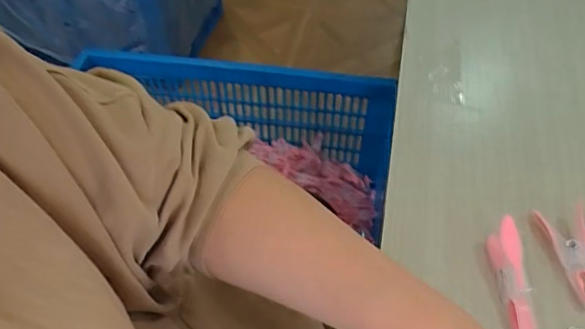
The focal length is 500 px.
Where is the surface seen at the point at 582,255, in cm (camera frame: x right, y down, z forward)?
(21.5, 6.7, 36.3)

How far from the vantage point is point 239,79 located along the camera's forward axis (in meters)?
0.993

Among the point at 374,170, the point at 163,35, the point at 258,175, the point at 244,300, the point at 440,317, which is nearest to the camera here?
the point at 440,317

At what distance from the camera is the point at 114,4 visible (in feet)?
4.115

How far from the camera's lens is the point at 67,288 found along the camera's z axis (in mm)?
212

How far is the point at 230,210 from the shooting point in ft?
1.079

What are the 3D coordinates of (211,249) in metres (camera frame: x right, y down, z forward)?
(-0.053, 0.056, 0.334)

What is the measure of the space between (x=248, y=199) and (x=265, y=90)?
0.714 metres

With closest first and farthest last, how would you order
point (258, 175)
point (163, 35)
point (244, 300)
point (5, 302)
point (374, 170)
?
1. point (5, 302)
2. point (258, 175)
3. point (244, 300)
4. point (374, 170)
5. point (163, 35)

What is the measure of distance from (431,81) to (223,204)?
307 mm

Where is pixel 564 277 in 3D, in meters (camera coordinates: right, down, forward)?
(0.197, 0.082, 0.356)

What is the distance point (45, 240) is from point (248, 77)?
2.681ft

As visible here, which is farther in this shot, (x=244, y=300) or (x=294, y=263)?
(x=244, y=300)

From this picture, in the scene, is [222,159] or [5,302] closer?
[5,302]

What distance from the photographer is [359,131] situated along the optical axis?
108.2 centimetres

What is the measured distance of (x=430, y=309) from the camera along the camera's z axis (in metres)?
0.273

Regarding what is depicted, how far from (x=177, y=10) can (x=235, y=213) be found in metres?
1.014

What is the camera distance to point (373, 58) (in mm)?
1571

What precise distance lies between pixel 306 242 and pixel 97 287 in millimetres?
130

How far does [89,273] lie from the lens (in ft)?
0.731

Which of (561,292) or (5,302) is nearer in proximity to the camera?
(5,302)

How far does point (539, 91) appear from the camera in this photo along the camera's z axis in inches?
21.37

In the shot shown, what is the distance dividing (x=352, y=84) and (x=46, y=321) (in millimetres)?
850
